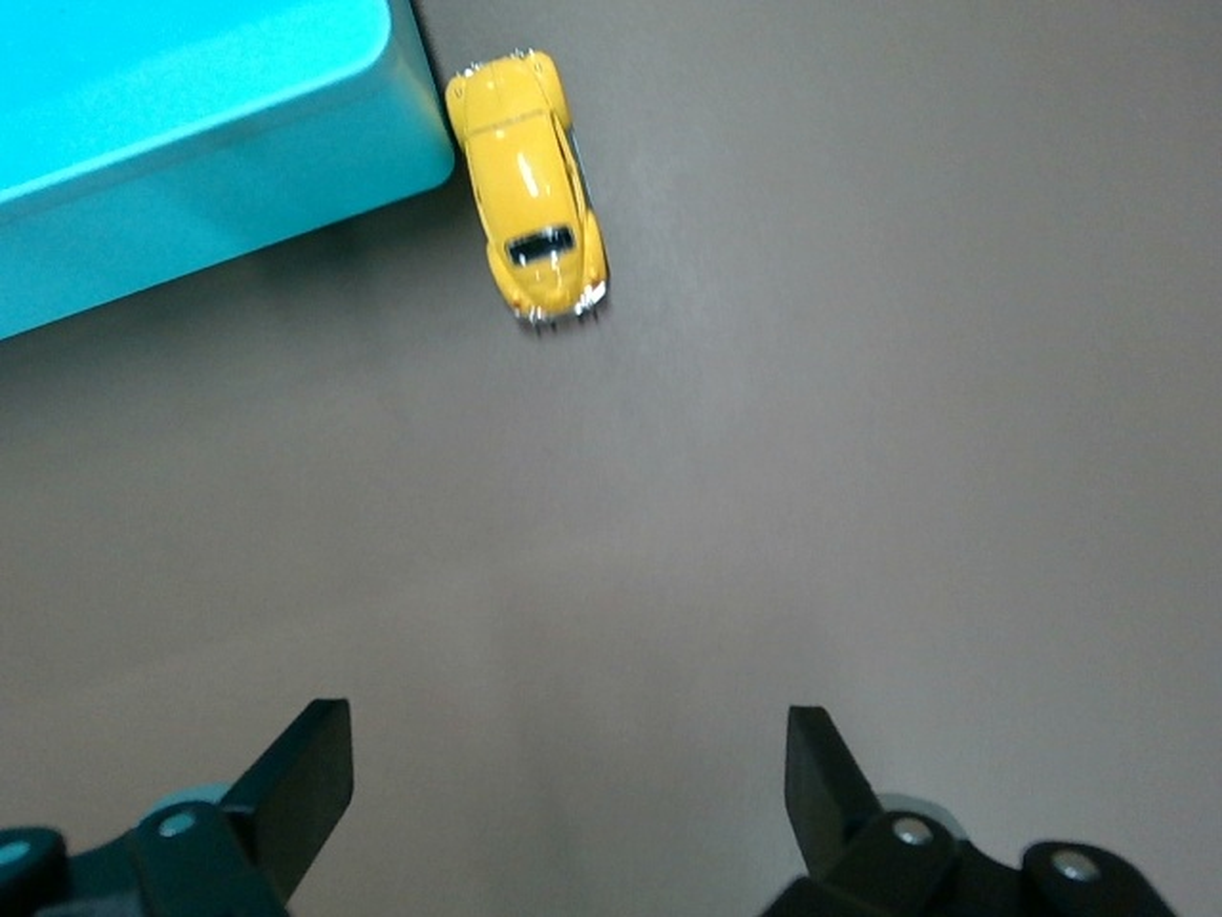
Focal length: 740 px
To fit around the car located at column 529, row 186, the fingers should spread 4.3cm.
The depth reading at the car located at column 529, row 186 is 28.4cm.
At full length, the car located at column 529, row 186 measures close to 10.6cm.
